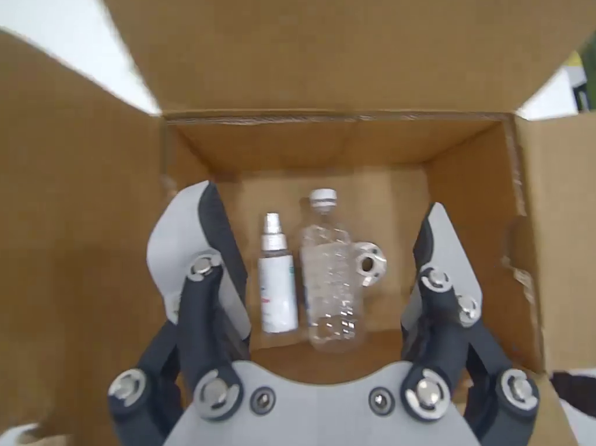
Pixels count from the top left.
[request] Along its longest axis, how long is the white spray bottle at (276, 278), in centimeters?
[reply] 13.4
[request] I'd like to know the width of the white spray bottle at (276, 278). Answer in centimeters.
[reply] 4.0
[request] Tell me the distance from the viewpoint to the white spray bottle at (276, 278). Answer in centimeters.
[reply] 30.8
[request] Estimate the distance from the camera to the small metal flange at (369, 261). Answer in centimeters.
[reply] 35.5
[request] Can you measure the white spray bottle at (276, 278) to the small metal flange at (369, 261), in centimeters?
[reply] 12.0
